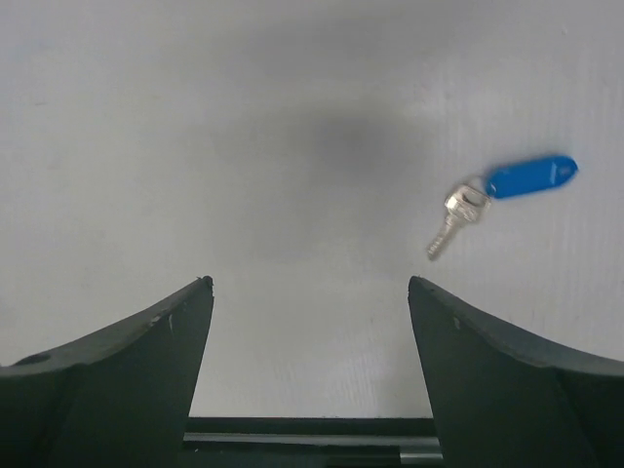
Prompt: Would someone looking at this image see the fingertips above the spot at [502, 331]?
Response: Yes.

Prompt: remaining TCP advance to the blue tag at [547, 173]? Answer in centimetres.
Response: About 8.2 centimetres along the axis.

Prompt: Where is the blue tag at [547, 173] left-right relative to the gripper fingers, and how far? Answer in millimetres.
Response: Should be 133 millimetres to the right.

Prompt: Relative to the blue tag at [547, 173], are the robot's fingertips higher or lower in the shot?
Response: In the shot, the robot's fingertips appear lower than the blue tag at [547, 173].

